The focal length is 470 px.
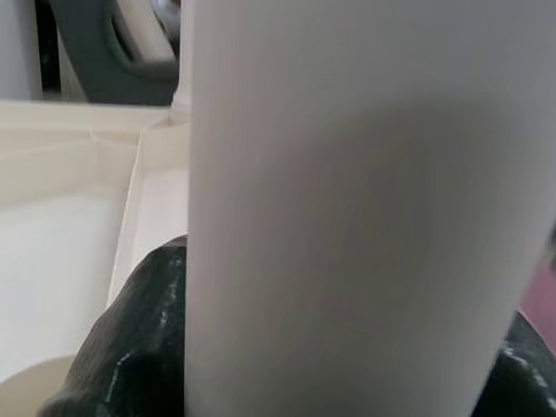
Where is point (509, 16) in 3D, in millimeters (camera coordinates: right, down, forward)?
(24, -20, 50)

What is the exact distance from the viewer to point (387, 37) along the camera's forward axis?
0.051m

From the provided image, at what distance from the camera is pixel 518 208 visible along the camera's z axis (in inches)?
2.32

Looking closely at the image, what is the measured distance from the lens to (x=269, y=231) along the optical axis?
0.062 meters

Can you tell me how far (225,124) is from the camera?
0.060m

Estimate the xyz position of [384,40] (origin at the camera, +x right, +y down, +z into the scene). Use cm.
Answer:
(1.1, -1.8, 5.1)

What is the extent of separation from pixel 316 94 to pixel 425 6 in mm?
14

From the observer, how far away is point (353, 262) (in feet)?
0.199

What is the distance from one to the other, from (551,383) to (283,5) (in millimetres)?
60

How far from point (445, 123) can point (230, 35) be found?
2.7cm

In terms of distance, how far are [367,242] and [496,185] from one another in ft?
0.054

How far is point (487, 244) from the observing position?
2.37 inches

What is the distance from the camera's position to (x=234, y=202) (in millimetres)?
63

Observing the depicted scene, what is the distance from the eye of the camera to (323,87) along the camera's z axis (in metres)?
0.054

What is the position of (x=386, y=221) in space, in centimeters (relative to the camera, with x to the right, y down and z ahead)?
(1.3, 0.2, 5.8)

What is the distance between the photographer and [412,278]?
2.40 inches
